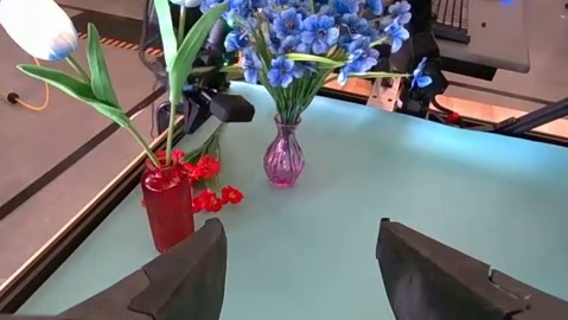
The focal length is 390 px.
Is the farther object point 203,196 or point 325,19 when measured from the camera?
point 203,196

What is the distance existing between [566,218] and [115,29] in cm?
341.3

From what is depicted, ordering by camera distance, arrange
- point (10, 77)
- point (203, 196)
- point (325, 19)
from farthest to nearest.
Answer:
point (10, 77) > point (203, 196) > point (325, 19)

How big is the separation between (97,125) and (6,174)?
530 mm

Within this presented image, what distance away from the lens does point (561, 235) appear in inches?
21.17

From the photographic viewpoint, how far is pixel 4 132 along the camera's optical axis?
203.6cm

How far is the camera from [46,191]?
171.6 cm

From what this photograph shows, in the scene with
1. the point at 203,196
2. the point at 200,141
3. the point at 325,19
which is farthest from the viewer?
the point at 200,141

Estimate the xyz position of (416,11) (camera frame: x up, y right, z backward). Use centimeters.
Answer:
(22.1, 19.7, -58.1)

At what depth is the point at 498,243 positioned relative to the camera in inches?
20.44

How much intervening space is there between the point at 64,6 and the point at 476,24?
3.709 m

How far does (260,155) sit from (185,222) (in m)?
0.215

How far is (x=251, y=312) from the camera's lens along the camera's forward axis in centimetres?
41.9

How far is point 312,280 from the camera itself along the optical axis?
45.6cm

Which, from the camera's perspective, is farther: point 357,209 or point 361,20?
point 357,209

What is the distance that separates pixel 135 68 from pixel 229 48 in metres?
2.549

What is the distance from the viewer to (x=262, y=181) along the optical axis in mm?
586

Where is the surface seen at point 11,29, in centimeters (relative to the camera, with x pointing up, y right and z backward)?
(8.0, -16.8, -22.9)

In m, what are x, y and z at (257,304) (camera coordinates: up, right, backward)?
(-0.162, -0.030, -0.427)

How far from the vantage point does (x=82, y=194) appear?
1710mm

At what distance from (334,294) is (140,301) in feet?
1.362

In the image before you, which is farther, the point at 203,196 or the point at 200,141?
the point at 200,141

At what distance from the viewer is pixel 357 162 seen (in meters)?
0.633
